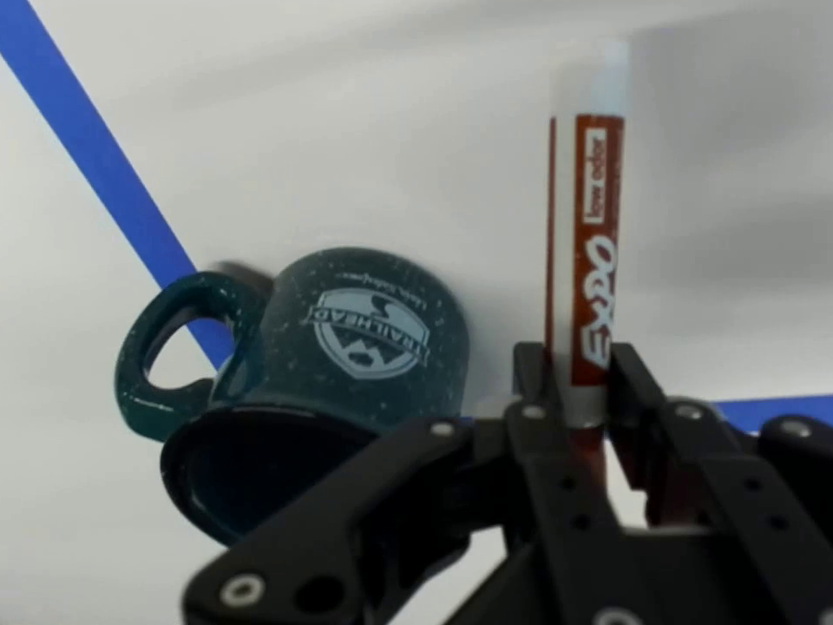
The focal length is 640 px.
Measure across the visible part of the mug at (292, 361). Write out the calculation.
Actual span ≈ 12.2 cm
Edges: (154, 439), (439, 279)
Span in pixels = √((439 − 154)² + (439 − 279)²) = 327 px
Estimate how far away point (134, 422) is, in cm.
22.5
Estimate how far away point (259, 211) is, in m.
0.26
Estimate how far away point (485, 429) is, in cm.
13.1
